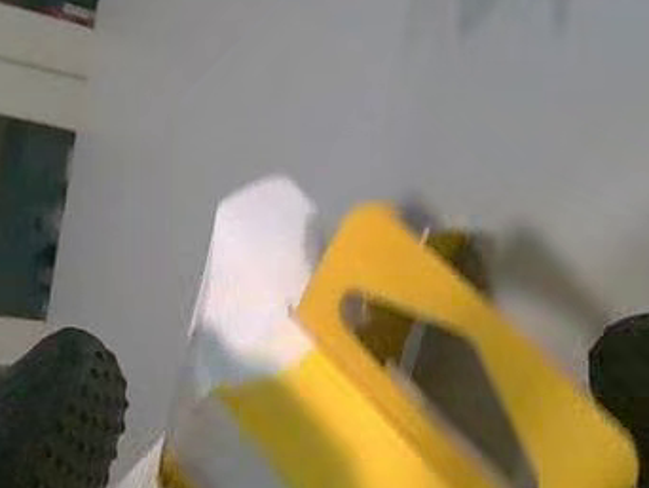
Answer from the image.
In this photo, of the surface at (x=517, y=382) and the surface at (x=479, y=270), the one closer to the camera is the surface at (x=517, y=382).
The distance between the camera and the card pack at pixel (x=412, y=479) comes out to 10.5cm.
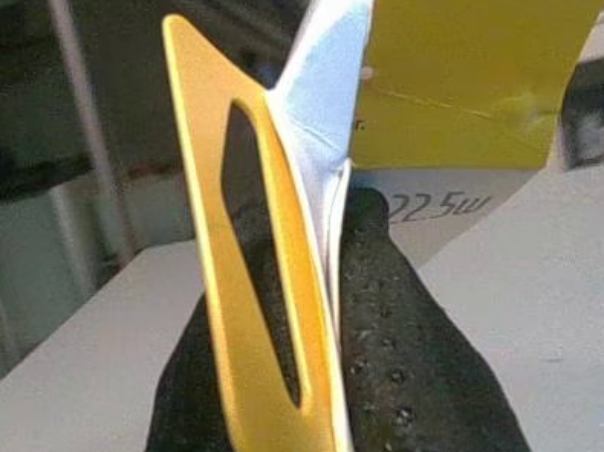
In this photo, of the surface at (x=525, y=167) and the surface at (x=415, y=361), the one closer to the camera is the surface at (x=415, y=361).
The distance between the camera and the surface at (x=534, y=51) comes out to 10.5cm.
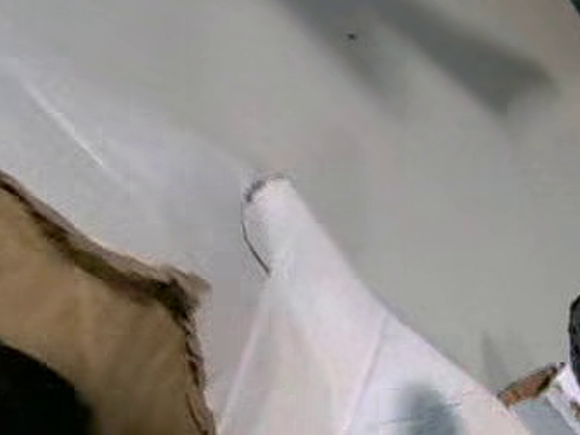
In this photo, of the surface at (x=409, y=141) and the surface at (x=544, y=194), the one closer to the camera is the surface at (x=409, y=141).
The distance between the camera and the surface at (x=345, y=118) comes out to 21.6cm.
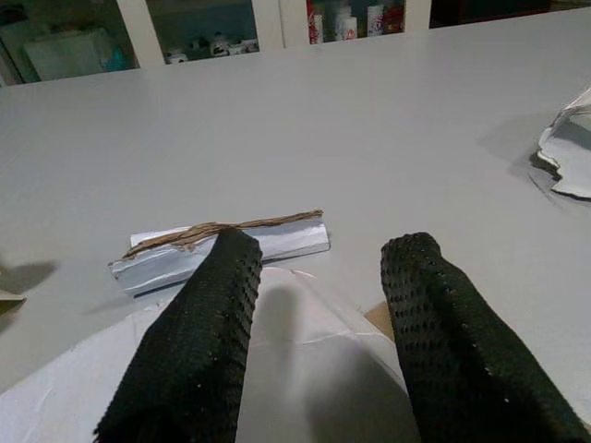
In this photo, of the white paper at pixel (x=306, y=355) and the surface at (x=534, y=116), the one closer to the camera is the white paper at pixel (x=306, y=355).
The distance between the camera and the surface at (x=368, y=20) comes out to 94.7cm.
